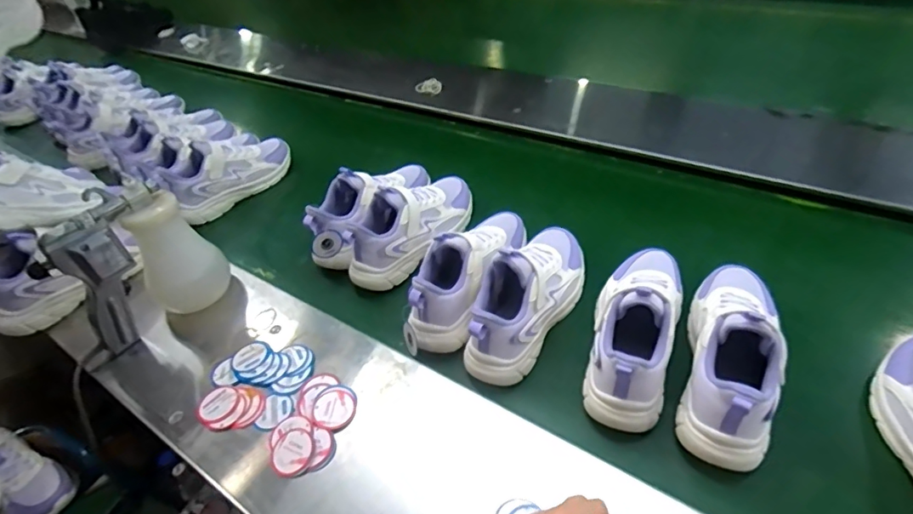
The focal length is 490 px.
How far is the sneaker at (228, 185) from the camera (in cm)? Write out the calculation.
Opposite edges: (179, 207), (288, 145)
Physical size across the view ≈ 24.6 cm
Size in the image = √((288 - 179)² + (207 - 145)²) = 125 px
Distance = focal length × physical size / size in the image = 490 × 24.6 / 125 = 96.4 cm
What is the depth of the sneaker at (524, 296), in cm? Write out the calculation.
Opposite edges: (569, 231), (470, 375)
Physical size across the view ≈ 22.6 cm
Size in the image = √((569 - 470)² + (375 - 231)²) = 175 px
Distance = focal length × physical size / size in the image = 490 × 22.6 / 175 = 63.3 cm
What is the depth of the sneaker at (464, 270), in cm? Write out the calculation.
Opposite edges: (499, 212), (412, 355)
Physical size across the view ≈ 23.1 cm
Size in the image = √((499 - 412)² + (355 - 212)²) = 167 px
Distance = focal length × physical size / size in the image = 490 × 23.1 / 167 = 67.8 cm
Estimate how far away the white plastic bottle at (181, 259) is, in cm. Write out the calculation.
Opposite edges: (137, 208), (206, 308)
Physical size across the view ≈ 17.1 cm
Size in the image = √((206 - 137)² + (308 - 208)²) = 121 px
Distance = focal length × physical size / size in the image = 490 × 17.1 / 121 = 69.2 cm
